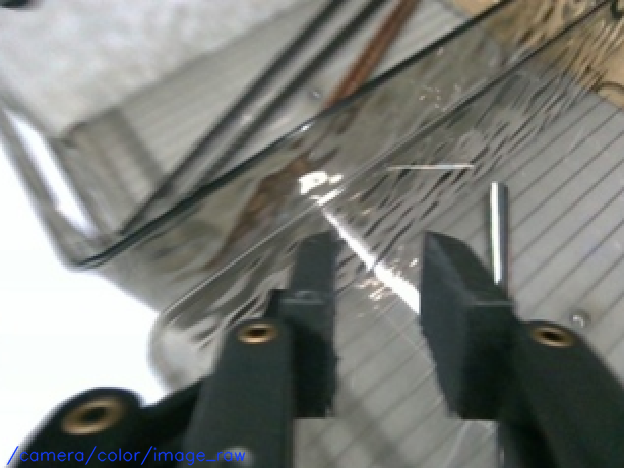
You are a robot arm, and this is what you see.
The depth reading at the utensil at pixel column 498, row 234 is 0.19 m.
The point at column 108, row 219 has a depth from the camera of 0.21 m.
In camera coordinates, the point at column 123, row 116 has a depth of 0.25 m.
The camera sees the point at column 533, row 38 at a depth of 0.19 m.
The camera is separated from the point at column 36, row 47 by 0.21 m.
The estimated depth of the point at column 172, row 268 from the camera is 0.15 m.
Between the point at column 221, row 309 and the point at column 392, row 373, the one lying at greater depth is the point at column 392, row 373.
